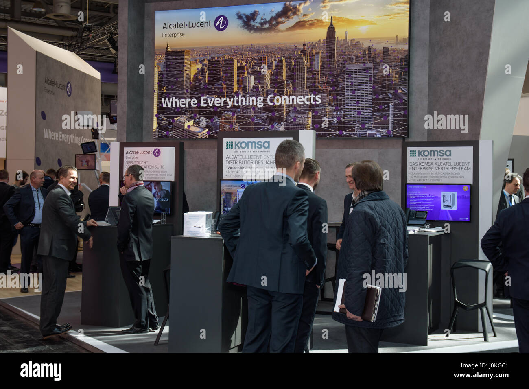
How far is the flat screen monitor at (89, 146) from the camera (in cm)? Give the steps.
Edges: (81, 149), (96, 146)
Physical span ≈ 27.1 cm
Span in pixels = √((96 - 81)² + (149 - 146)²) = 15 px
Focal length ≈ 520 px
Depth = focal length · physical span / span in pixels = 520 · 27.1 / 15 = 939.5 cm
